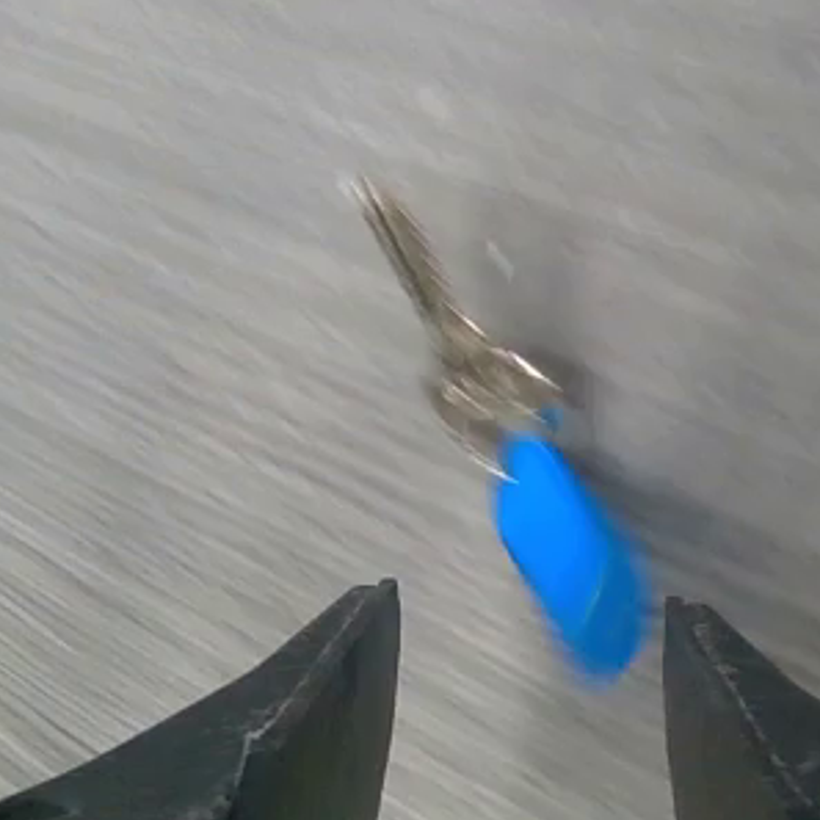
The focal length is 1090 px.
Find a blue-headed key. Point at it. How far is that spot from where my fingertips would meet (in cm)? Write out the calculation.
Where the fingertips would meet: pixel (524, 626), depth ≈ 14.9 cm
Blue-headed key: pixel (501, 407), depth ≈ 19.1 cm
Forward = object depth − fingertip depth = 19.1 − 14.9 = 4.2 cm
Right of the fingertips ≈ -0.5 cm
Down from the fingertips ≈ -3.4 cm
Straight-line distance = √(forward² + right² + down²) = √(4.2² + (-0.5)² + (-3.4)²) = 5.4 cm
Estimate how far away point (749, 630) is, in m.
0.178
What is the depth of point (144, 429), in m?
0.228
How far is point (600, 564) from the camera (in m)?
0.167
